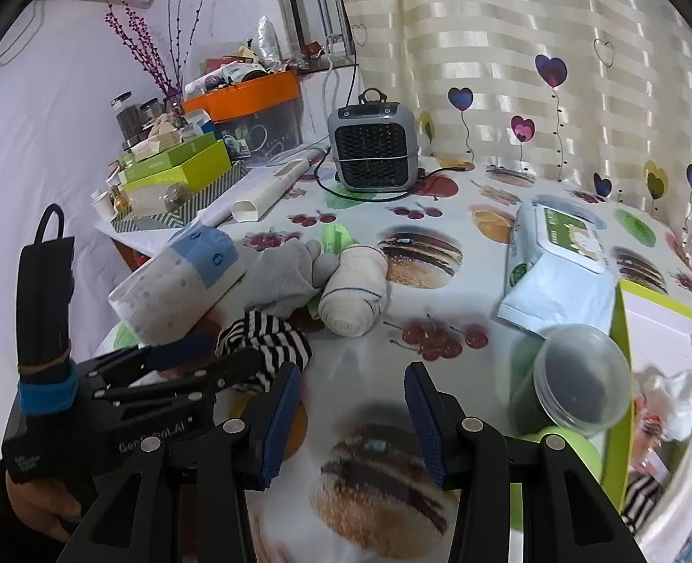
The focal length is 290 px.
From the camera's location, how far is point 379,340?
22.8cm

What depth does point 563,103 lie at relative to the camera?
342mm

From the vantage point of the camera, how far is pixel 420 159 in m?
0.507

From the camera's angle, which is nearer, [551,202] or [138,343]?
[138,343]

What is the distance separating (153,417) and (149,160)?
2.002 feet

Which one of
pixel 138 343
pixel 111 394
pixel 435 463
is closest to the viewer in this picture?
pixel 435 463

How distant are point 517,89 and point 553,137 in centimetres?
11.3

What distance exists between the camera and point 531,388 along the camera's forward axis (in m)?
0.135

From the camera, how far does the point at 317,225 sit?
37.3 centimetres

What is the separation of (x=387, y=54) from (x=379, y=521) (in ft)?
2.062

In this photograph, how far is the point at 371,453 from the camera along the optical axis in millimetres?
163

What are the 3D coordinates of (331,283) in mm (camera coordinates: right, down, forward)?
(-11, 2, 224)

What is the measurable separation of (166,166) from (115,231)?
0.304 meters

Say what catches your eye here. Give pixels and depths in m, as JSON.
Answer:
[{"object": "lidded tub", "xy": [573, 381], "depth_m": 0.116}]

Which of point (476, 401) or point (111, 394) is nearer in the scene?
point (111, 394)

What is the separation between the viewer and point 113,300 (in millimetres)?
226

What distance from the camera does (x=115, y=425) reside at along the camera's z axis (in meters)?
0.079

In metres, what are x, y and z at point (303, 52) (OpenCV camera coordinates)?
(-0.107, -0.575, 0.554)
